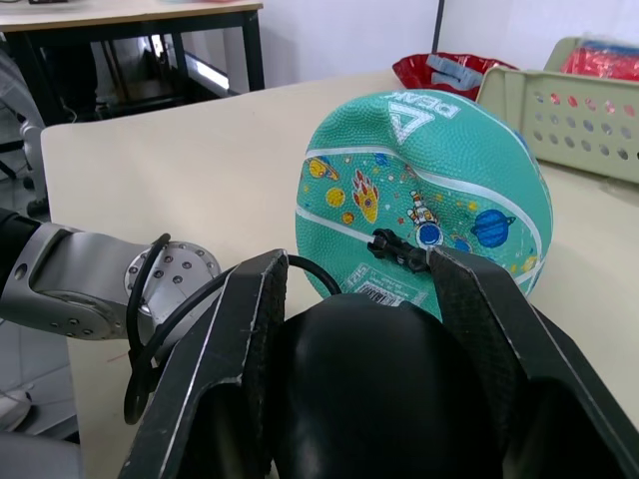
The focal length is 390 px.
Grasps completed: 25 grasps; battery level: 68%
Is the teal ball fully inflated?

No, it looks partly deflated, with a dented top.

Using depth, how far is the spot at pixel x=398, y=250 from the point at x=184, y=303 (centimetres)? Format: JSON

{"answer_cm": 12.9}

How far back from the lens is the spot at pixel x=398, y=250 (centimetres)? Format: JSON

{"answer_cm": 24.4}

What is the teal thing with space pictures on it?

A ball

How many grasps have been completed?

25 grasps have been completed.

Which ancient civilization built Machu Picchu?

The Inca

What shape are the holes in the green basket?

Round

